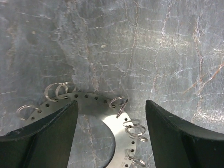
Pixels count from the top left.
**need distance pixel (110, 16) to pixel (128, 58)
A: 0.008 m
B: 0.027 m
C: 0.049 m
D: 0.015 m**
C

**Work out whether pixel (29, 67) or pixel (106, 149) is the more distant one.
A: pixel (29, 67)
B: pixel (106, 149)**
B

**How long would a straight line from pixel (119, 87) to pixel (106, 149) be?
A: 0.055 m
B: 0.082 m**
B

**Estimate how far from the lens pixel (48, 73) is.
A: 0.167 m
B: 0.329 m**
A

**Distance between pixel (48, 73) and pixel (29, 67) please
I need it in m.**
0.021 m

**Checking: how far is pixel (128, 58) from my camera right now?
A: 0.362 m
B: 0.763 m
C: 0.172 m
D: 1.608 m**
C

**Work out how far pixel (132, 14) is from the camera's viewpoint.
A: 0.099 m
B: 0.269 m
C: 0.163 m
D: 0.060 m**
C

